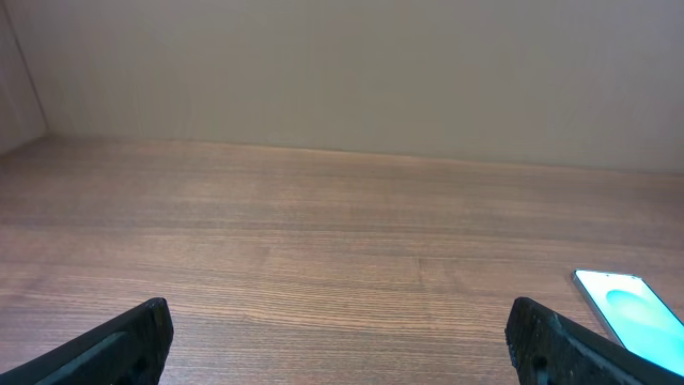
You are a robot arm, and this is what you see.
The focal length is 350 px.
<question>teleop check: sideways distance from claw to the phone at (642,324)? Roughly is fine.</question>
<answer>11 in to the right to line up with the phone at (642,324).</answer>
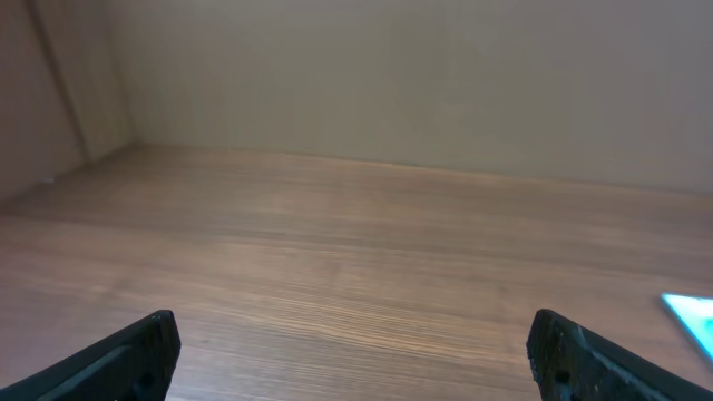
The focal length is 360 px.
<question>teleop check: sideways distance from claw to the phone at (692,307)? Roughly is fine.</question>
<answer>13 in to the right to line up with the phone at (692,307).</answer>
